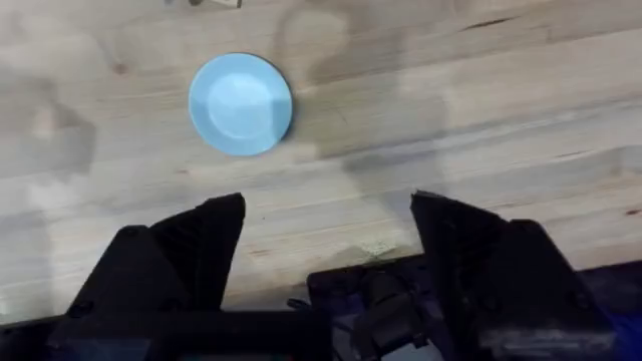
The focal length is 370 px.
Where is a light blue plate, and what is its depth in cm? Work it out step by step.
Location: (239, 90)
Opposite edges: (189, 104), (292, 104)
Size in the image = 292 - 189 = 103 px
Physical size ≈ 11.5 cm
Distance from the camera = focal length · physical size / size in the image = 370 · 11.5 / 103 = 41.3 cm
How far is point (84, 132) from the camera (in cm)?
42.2
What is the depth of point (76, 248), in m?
0.47
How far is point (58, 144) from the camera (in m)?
0.42
